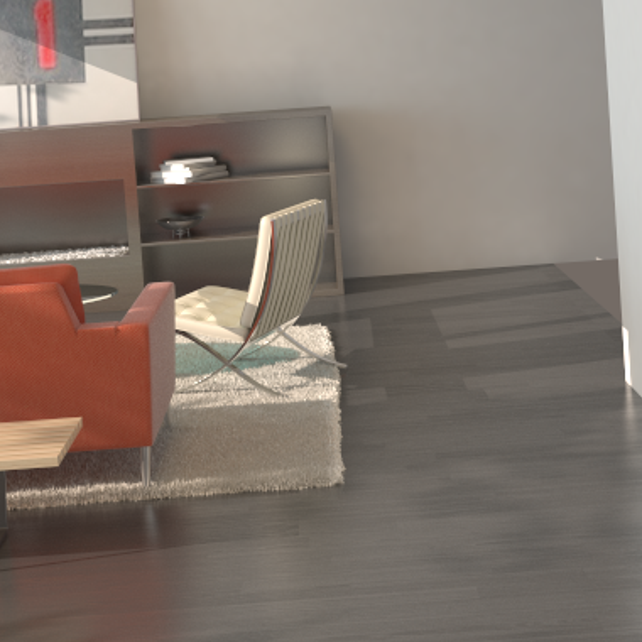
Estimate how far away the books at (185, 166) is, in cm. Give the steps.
Opposite edges: (160, 166), (216, 164)
Physical size ≈ 35.8 cm
Apparent size = sqrt((216 - 160)^2 + (166 - 164)^2) = 56 px
Focal length ≈ 1500 px
Distance from the camera = focal length * physical size / apparent size = 1500 * 35.8 / 56 = 958.9 cm
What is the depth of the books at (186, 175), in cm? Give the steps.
Opposite edges: (151, 175), (229, 174)
Physical size ≈ 49.3 cm
Apparent size = sqrt((229 - 151)^2 + (175 - 174)^2) = 78 px
Distance from the camera = focal length * physical size / apparent size = 1500 * 49.3 / 78 = 948.1 cm
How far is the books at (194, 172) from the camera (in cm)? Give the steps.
Opposite edges: (151, 175), (229, 173)
Physical size ≈ 49.7 cm
Apparent size = sqrt((229 - 151)^2 + (175 - 173)^2) = 78 px
Distance from the camera = focal length * physical size / apparent size = 1500 * 49.7 / 78 = 955.8 cm
